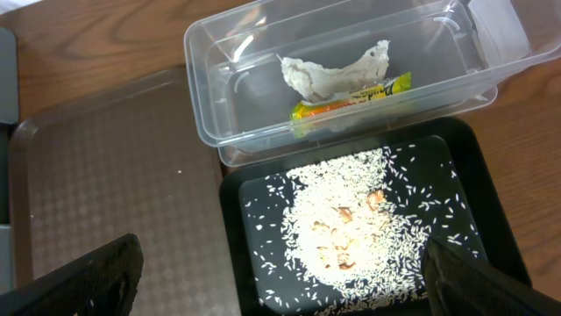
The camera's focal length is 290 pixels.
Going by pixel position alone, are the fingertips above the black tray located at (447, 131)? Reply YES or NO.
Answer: NO
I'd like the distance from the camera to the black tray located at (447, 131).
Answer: 31.0 cm
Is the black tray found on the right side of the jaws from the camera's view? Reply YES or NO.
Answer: YES
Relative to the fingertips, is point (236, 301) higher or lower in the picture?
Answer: lower
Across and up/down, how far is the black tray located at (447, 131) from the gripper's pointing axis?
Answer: right by 18.5 cm and down by 3.2 cm
